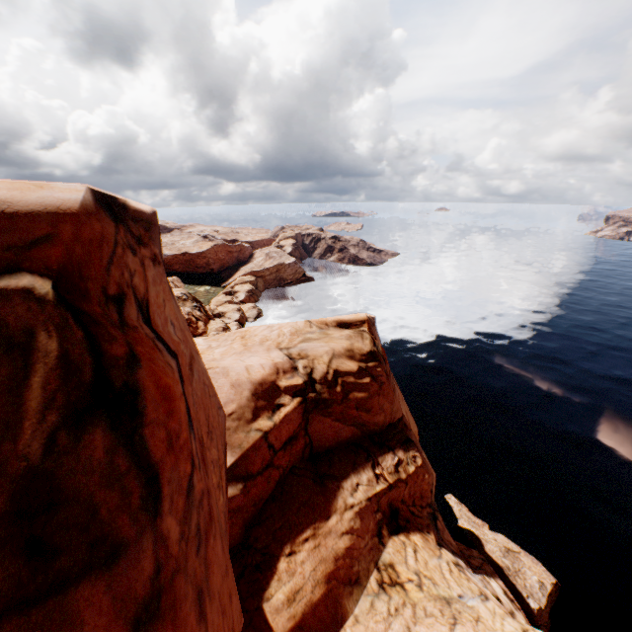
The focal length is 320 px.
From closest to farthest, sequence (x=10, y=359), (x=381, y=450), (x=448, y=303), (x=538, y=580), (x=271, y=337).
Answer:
(x=10, y=359), (x=381, y=450), (x=271, y=337), (x=538, y=580), (x=448, y=303)

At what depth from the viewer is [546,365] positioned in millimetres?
52188

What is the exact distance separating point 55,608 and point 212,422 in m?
5.36

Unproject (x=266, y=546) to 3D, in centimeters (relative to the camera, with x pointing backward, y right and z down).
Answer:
(-1135, -179, 828)

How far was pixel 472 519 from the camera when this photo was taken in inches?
1124

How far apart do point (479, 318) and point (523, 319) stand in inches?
369

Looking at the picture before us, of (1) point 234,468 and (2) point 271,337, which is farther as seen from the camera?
(2) point 271,337

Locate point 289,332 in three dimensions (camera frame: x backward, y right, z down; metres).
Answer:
(-19.97, -1.65, 1.03)

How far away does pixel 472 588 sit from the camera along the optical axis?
39.9 ft

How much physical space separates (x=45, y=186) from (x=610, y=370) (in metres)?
69.5

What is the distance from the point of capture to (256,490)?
12172 millimetres

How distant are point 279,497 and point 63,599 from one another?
12.5m

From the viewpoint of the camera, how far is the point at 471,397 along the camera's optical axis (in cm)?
4481

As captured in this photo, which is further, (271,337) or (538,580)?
(538,580)

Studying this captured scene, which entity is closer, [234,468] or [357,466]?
[234,468]

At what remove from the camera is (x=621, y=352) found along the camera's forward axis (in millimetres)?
56031

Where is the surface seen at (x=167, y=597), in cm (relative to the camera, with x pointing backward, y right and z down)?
(-249, -117, 222)

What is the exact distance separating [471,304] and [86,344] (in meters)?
85.8

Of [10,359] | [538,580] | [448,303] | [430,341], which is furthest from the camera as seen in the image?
[448,303]

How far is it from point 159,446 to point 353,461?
14.4m

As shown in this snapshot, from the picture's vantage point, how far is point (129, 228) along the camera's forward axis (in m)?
4.50

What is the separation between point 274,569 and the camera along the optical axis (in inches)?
431

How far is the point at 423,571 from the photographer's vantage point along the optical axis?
41.5 feet
